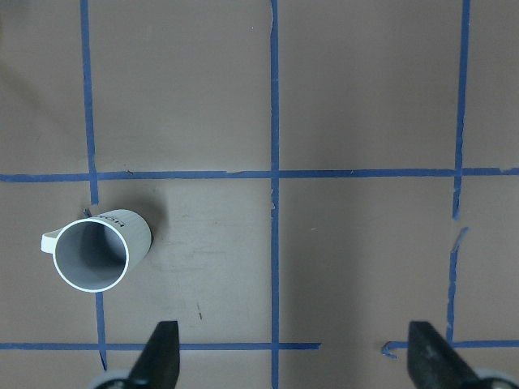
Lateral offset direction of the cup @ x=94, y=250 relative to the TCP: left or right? Left
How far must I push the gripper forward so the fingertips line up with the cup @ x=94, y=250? 32.9 centimeters
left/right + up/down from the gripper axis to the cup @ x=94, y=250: Left by 23.5 centimeters; down by 5.2 centimeters
